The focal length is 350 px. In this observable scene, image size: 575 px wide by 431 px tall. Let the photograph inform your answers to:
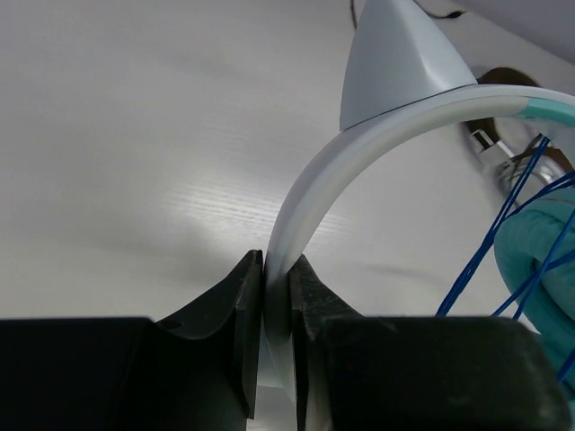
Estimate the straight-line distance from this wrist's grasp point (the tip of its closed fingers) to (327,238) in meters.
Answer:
0.198

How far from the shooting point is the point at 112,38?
0.293 meters

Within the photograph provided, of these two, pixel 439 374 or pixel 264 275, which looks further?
pixel 264 275

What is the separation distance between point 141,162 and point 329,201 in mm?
217

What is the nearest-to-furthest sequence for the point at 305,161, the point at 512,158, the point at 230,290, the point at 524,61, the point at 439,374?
the point at 439,374 → the point at 230,290 → the point at 305,161 → the point at 512,158 → the point at 524,61

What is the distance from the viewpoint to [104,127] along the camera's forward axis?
27.8cm

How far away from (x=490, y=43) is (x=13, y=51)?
582 mm

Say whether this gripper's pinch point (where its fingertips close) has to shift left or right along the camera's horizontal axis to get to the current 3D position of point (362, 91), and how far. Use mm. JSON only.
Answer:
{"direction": "right", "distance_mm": 30}

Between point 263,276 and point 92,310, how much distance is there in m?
0.188

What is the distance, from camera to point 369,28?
0.117 metres

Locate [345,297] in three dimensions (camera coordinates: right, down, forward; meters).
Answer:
(0.053, 0.074, 0.340)

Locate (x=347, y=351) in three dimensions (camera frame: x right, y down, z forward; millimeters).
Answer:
(5, 12, 32)

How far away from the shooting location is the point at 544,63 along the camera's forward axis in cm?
56.6

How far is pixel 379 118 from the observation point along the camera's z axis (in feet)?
0.375

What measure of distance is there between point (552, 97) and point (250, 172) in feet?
0.785

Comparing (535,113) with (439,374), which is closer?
(439,374)

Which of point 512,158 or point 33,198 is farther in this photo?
point 512,158

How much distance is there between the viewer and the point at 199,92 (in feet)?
1.037

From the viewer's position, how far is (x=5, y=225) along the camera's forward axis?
0.791 ft

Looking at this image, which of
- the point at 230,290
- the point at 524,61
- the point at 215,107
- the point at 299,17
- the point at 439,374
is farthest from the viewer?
the point at 524,61

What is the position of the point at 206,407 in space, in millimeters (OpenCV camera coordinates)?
(-15, 33, 61)

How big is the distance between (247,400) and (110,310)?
20.7 centimetres

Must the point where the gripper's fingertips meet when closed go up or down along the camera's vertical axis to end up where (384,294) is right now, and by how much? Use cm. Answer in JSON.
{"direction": "down", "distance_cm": 5.9}

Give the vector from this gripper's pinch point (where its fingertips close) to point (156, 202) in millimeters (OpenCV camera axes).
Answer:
(-102, -31, 135)

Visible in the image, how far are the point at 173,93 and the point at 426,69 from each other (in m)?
0.252

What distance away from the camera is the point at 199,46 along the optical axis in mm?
325

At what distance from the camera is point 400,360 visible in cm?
3.1
